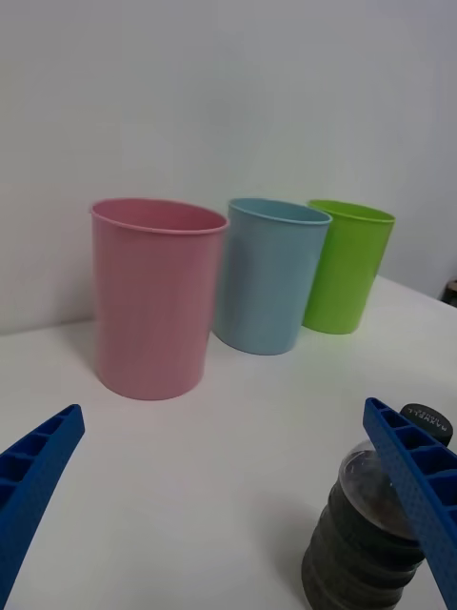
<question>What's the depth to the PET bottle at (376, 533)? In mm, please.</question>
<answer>Its depth is about 228 mm.</answer>
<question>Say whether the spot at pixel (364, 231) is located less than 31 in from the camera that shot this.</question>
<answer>Yes</answer>
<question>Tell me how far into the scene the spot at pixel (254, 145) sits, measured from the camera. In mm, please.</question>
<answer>It's roughly 665 mm from the lens.</answer>
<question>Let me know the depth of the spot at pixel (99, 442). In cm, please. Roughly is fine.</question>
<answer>Looks like 40 cm.</answer>
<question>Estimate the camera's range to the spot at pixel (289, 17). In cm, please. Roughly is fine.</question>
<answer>Estimated at 60 cm.</answer>
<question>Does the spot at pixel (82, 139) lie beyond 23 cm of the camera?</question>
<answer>Yes</answer>
